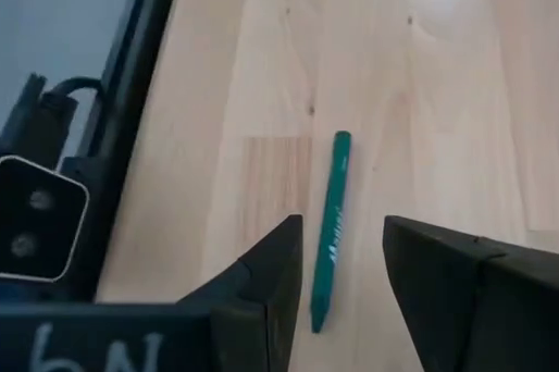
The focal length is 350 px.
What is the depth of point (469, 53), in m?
0.18
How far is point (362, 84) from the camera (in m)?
0.18
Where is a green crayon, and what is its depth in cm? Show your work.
Pixel: (331, 228)
Edges: (316, 333), (345, 131)
Size in the image = √((345 − 316)² + (333 − 131)²) = 204 px
True size ≈ 9.0 cm
Distance from the camera = focal length × true size ÷ size in the image = 350 × 9.0 ÷ 204 = 15.4 cm
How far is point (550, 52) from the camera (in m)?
0.17
